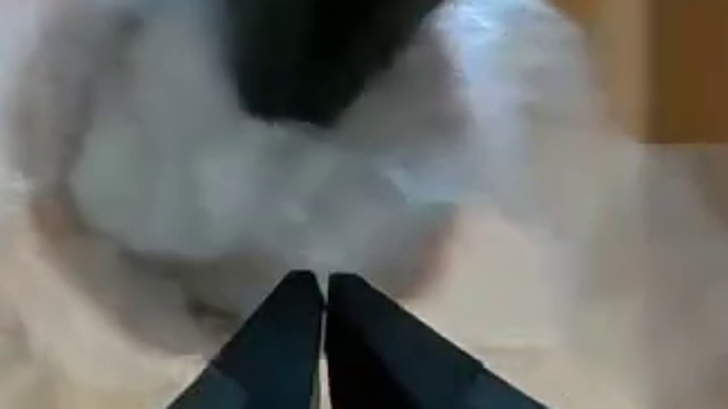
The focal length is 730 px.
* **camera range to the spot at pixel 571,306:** 26 cm.
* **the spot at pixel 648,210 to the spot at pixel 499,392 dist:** 23 cm.
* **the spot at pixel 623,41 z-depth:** 28 cm.
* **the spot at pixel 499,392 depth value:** 7 cm.
